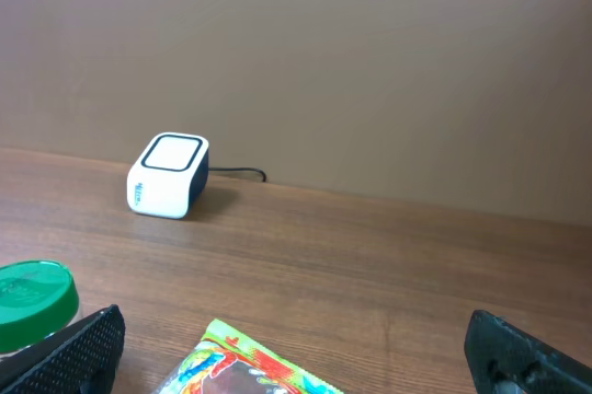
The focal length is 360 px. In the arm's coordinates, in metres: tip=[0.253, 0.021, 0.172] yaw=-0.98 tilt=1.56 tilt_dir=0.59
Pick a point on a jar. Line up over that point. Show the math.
Jar: pixel (16, 305)
Where the gripper would land: below the picture
Error right in the picture ~ -0.167 m
Error up in the picture ~ 0.099 m
Picture right, in the arm's axes = (cos(yaw), sin(yaw)) = (cos(-0.98), sin(-0.98)) = (0.557, -0.830)
Picture up, in the arm's axes = (-sin(yaw), cos(yaw)) = (0.830, 0.557)
Move = error right * picture right + error up * picture up = -0.167 * (0.557, -0.830) + 0.099 * (0.830, 0.557) = (-0.011, 0.194) m
Goal = tip + move = (0.253, 0.021) + (-0.011, 0.194) = (0.242, 0.215) m
Distance to move = sqrt((-0.011)**2 + 0.194**2) = 0.194 m
Lined up before the move (within 0.02 m)? 0.194 >= 0.02, so no
